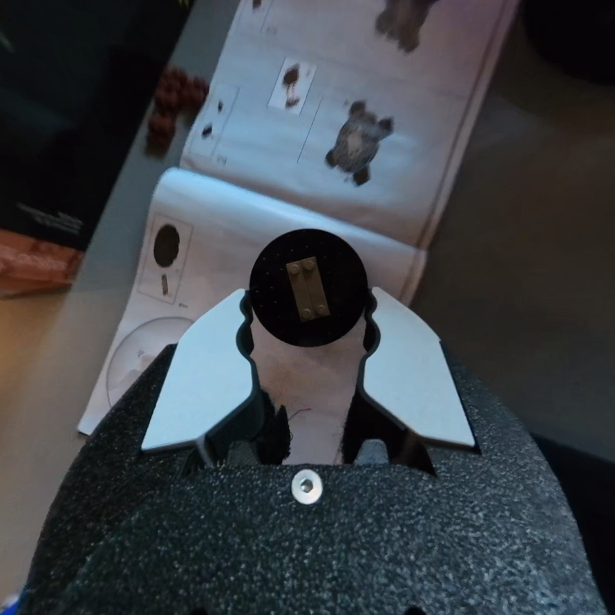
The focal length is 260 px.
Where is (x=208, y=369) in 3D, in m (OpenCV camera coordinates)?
(-0.031, 0.019, 0.080)

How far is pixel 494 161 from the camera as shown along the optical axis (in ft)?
0.539

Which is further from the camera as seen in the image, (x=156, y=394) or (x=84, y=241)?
(x=84, y=241)

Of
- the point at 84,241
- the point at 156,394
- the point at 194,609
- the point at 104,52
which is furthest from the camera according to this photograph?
the point at 84,241

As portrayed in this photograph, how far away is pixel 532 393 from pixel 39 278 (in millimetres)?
313

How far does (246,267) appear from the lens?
0.559 ft

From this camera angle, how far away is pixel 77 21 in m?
0.128

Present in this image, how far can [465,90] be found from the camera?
167 millimetres

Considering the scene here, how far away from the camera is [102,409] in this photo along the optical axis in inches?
6.95

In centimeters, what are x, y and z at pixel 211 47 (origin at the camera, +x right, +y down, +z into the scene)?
(-6.7, -18.1, 18.0)

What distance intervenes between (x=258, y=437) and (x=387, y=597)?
14.0 centimetres

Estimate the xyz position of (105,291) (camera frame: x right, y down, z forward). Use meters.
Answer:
(-0.141, -0.011, 0.180)

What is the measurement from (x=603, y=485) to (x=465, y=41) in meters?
0.279

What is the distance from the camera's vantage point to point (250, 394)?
0.238 ft

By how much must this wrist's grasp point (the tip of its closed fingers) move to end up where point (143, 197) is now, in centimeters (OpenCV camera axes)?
(-11.5, -6.8, 3.6)

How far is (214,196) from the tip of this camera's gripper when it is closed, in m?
0.092

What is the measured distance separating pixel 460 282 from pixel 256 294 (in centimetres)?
12.7

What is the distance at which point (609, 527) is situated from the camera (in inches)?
5.45

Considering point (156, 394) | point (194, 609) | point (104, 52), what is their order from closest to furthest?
point (194, 609)
point (156, 394)
point (104, 52)

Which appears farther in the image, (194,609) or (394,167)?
(394,167)

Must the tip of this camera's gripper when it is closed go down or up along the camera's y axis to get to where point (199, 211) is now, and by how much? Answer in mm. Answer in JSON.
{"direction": "up", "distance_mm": 54}

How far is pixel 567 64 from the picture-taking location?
161mm

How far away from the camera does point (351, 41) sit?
173 mm

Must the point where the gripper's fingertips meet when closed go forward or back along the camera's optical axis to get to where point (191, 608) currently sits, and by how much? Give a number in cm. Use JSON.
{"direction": "back", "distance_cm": 10.7}

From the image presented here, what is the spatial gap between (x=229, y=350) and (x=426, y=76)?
0.212 metres

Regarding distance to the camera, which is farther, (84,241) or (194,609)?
(84,241)

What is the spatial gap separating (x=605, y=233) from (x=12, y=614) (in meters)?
0.433
